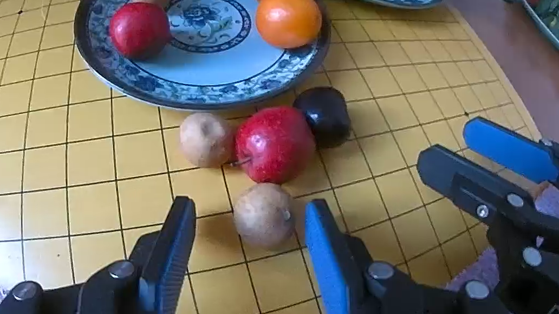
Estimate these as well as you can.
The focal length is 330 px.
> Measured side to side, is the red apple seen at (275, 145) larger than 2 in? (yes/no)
No
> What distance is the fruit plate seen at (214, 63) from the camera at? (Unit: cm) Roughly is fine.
The fruit plate seen at (214, 63) appears at a camera distance of 17 cm.
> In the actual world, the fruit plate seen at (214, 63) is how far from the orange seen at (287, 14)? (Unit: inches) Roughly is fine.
The segment joining the fruit plate seen at (214, 63) and the orange seen at (287, 14) has a length of 2 in.
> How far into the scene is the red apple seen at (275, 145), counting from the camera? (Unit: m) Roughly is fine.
Looking through the camera, the red apple seen at (275, 145) is about 0.12 m away.
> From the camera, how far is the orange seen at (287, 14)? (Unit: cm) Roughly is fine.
From where the picture was taken, the orange seen at (287, 14) is about 16 cm away.
